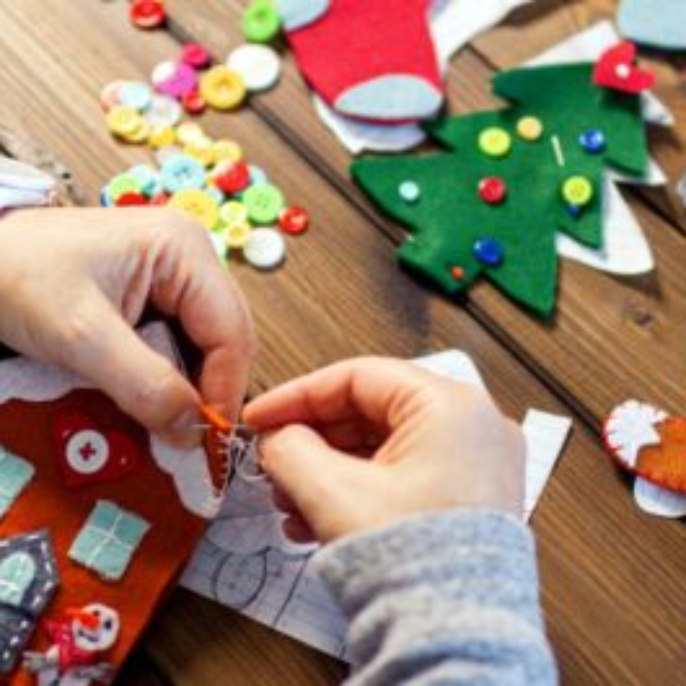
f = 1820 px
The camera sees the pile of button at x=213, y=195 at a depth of 0.642 m.
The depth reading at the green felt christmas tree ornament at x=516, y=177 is 0.663 m.
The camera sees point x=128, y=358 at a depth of 0.548 m.
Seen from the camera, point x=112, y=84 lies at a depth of 0.659 m.
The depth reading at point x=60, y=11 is 0.676 m.
